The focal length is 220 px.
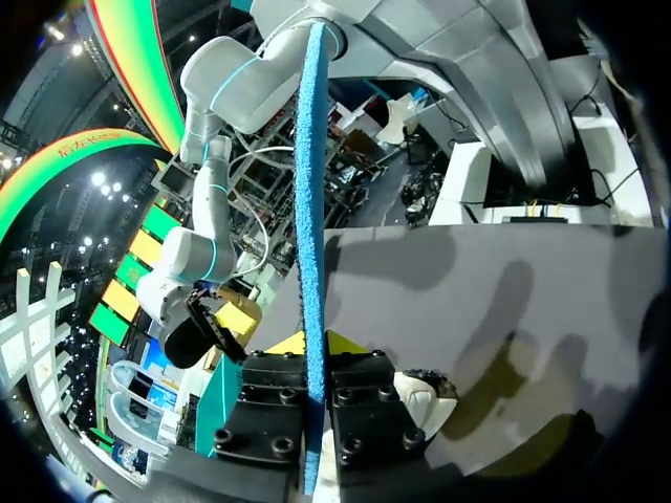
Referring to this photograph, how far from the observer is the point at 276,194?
236.6 cm

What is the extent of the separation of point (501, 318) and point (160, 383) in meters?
6.888

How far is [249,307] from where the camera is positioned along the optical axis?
337.6 cm

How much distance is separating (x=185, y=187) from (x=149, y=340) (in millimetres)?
6422

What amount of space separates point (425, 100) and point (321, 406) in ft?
4.150

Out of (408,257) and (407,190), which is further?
(407,190)

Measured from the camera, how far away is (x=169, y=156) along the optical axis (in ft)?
15.167

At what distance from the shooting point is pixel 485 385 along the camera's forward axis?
0.590 feet

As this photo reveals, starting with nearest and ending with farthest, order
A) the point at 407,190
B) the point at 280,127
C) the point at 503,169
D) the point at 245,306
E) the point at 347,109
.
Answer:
the point at 503,169, the point at 407,190, the point at 280,127, the point at 245,306, the point at 347,109

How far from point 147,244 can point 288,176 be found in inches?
239.92

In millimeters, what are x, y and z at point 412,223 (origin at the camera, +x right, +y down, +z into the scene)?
(625, -199, 1548)

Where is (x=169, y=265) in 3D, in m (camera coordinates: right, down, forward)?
(-0.305, 0.029, 0.349)

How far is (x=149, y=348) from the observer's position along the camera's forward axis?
15.529 feet

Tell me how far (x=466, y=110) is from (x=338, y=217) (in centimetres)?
229.0

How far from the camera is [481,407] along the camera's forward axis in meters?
0.165

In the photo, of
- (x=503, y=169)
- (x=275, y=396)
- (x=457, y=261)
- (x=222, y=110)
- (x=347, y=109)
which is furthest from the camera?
(x=347, y=109)

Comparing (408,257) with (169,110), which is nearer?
(408,257)

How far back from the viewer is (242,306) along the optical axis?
3287mm

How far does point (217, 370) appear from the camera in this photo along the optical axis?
2.147 feet

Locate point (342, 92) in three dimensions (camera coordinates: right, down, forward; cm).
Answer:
(32.3, -350.0, 401.1)

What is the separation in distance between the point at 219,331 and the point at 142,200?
24.988ft

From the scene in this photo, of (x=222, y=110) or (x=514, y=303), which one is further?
(x=222, y=110)

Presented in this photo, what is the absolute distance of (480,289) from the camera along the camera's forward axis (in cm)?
26.4
